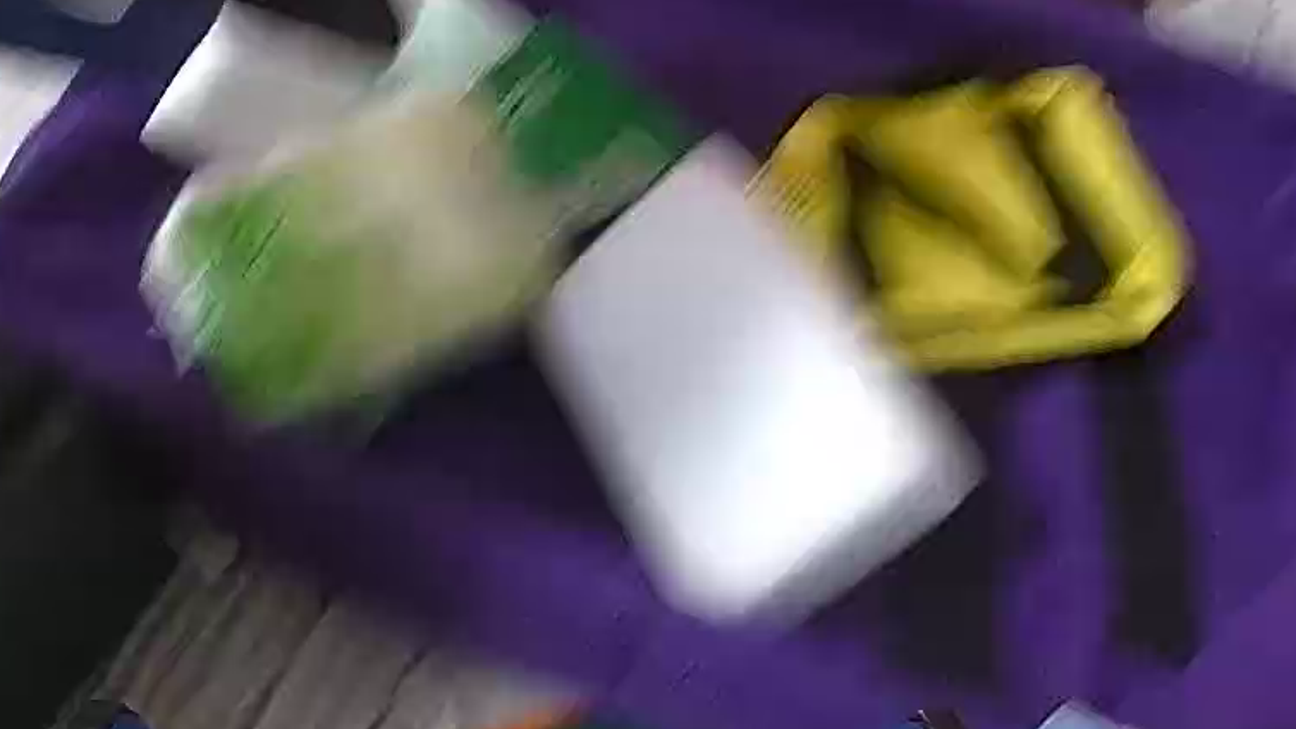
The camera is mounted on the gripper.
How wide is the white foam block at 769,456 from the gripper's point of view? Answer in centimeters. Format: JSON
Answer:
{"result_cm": 5}
